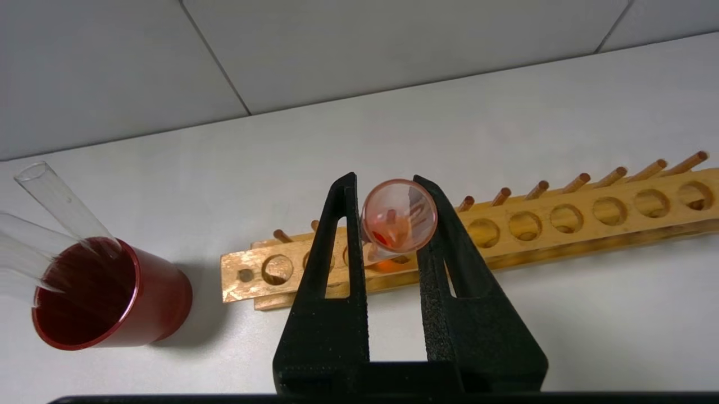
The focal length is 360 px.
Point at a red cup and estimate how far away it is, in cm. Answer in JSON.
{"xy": [96, 320], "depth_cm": 30.0}
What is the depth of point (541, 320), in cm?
31.4
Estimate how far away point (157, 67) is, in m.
0.348
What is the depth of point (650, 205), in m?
0.262
